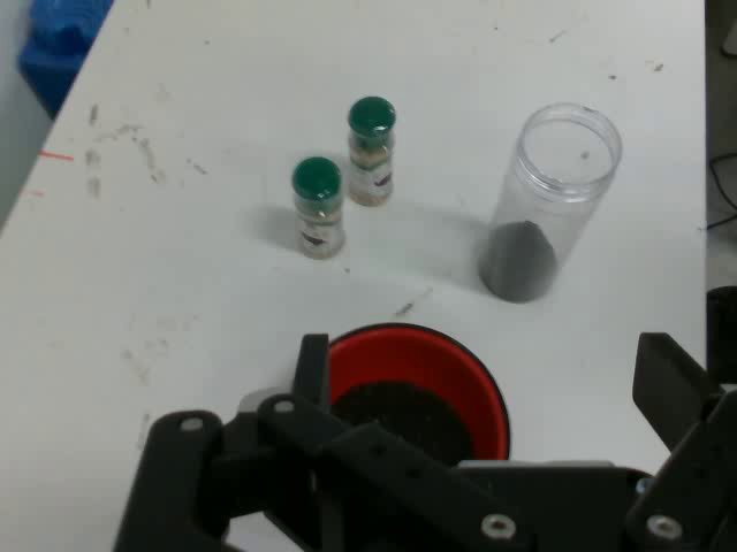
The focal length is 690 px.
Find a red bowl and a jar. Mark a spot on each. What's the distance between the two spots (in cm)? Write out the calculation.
Red bowl: pixel (408, 353), depth ≈ 51.2 cm
Jar: pixel (372, 117), depth ≈ 52.7 cm
Gap in the image plane ≈ 17.9 cm
Depth gap = 52.7 − 51.2 = 1.5 cm
Total distance = √(gap in the image plane² + depth gap²) = √(17.9² + 1.5²) = 18.0 cm
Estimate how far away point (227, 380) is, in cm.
54.8
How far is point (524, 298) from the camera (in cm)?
56.5
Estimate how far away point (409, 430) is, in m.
0.507
